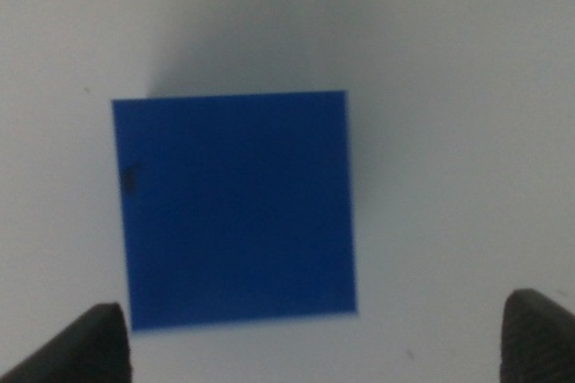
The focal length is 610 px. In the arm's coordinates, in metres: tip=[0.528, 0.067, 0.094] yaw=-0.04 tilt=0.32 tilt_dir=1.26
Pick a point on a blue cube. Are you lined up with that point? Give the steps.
Blue cube: pixel (234, 163)
Spot straight below the gripper: (311, 306)
Gap right in the picture ≈ -0.015 m
Gap up in the picture ≈ 0.034 m
Picture right, in the arm's axes = (cos(yaw), sin(yaw)) = (cos(-0.04), sin(-0.04)) = (0.999, -0.040)
Picture up, in the arm's axes = (-sin(yaw), cos(yaw)) = (0.040, 0.999)
Move = gap right * picture right + gap up * picture up = -0.015 * (0.999, -0.040) + 0.034 * (0.040, 0.999) = (-0.014, 0.035) m
Goal = tip + move = (0.528, 0.067) + (-0.014, 0.035) = (0.514, 0.102) m
Distance to move = sqrt((-0.014)^2 + 0.035^2) = 0.038 m
Lined up (within 0.02 m)? 0.038 >= 0.02, so no
